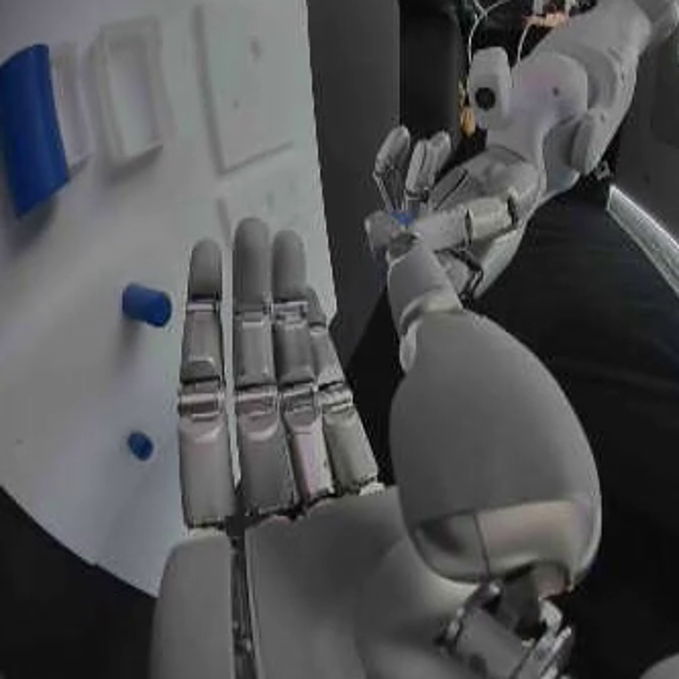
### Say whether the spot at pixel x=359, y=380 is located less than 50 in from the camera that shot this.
yes

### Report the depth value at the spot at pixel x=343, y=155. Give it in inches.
~15.5 in

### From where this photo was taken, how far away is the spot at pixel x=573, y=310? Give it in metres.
~0.982 m

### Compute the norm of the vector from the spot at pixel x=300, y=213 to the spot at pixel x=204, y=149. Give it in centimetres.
~14.4 cm

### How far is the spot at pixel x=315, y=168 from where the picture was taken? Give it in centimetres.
~32.2 cm

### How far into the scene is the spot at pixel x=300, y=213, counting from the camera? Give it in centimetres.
~31.2 cm

